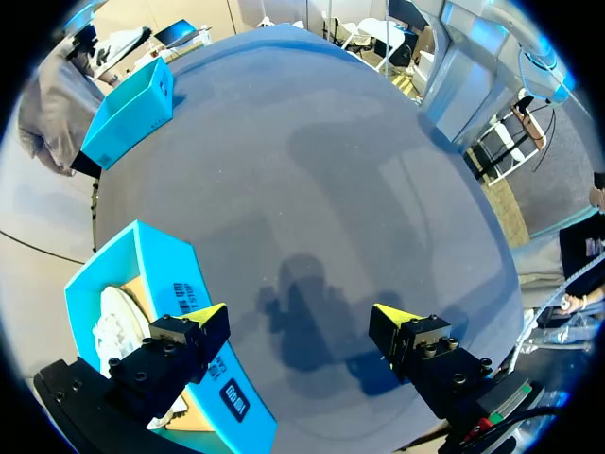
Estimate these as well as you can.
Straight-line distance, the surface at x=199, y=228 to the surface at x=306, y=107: 353 mm.
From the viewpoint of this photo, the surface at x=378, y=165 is 354 mm away.
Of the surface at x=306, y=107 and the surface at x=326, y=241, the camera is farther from the surface at x=306, y=107.
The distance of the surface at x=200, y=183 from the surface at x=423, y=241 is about 438 mm.
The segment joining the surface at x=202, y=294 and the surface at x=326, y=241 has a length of 216 mm.
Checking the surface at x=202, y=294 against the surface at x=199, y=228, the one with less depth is the surface at x=202, y=294.
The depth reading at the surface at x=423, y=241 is 310 mm.
